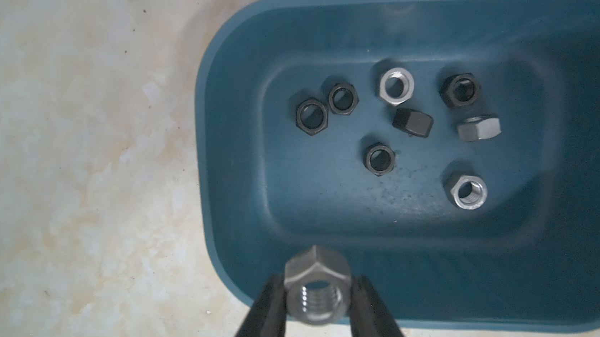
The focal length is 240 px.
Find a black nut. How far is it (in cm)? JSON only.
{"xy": [459, 88], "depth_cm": 16.9}
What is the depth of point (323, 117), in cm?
16.8
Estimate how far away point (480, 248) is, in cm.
18.5
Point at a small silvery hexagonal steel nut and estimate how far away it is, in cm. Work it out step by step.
Location: (318, 279)
Edge pixels: (284, 283), (350, 287)
Size in pixels = sqrt((350 - 284)**2 + (287 - 283)**2) = 66 px
True size ~ 2.3 cm
Depth = focal length * true size / size in pixels = 240 * 2.3 / 66 = 8.4 cm
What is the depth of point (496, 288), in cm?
15.9
